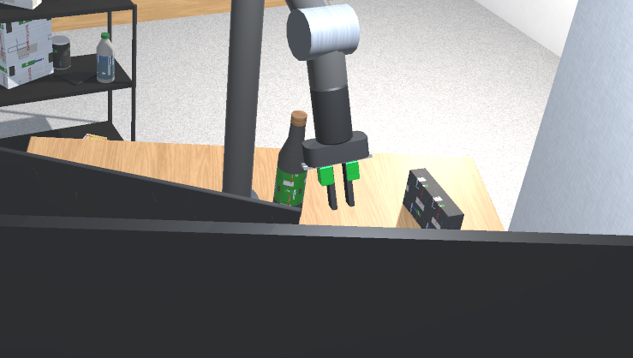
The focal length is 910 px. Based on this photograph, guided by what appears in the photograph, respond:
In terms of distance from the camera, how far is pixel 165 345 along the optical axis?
1.063 m

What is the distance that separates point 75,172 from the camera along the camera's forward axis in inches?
45.77

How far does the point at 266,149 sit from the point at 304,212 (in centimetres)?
23.9

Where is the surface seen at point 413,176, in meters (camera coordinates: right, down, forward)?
(0.197, -0.006, 1.850)

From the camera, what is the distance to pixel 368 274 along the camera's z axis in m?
1.033

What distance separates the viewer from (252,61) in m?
1.445

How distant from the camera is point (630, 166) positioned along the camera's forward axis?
1.660 metres

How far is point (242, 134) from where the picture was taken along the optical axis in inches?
59.44

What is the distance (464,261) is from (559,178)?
997 mm

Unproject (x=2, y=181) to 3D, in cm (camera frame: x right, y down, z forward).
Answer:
(-41.1, 0.4, 119.2)

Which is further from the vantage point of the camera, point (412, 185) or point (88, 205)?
point (412, 185)

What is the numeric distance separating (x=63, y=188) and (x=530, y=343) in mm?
627

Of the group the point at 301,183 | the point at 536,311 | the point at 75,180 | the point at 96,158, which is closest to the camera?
the point at 536,311

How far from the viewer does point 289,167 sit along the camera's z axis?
1.735 metres

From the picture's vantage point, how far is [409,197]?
1878mm

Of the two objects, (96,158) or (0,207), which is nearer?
(0,207)

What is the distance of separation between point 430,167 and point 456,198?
120 mm
